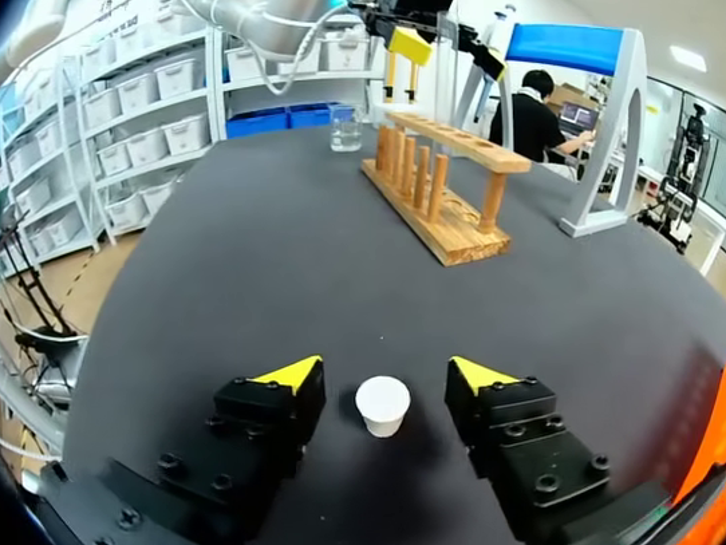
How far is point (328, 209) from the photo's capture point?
29.1cm

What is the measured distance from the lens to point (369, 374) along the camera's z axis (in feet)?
0.466

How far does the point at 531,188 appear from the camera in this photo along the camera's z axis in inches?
14.04

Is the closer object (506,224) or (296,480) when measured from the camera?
(296,480)

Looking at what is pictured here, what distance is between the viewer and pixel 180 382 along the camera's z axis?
0.131 meters

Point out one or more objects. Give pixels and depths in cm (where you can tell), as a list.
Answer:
- small white stopper (382, 406): 10.1 cm
- glass beaker (344, 129)

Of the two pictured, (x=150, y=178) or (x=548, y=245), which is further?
(x=150, y=178)

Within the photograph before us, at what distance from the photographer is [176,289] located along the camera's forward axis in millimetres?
192

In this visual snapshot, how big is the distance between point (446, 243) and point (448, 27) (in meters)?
0.203

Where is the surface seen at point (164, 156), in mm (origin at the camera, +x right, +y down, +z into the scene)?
(-1471, -810, 1549)

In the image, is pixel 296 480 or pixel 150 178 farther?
pixel 150 178

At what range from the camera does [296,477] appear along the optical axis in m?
0.098

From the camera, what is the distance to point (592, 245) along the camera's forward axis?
0.764 feet

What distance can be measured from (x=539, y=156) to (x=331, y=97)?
171.4 cm

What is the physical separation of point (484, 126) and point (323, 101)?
1.581 meters

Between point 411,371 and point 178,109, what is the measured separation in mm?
2528

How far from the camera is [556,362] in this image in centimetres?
13.5

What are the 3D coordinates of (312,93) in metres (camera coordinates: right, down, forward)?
(-0.453, -1.490, 2.002)
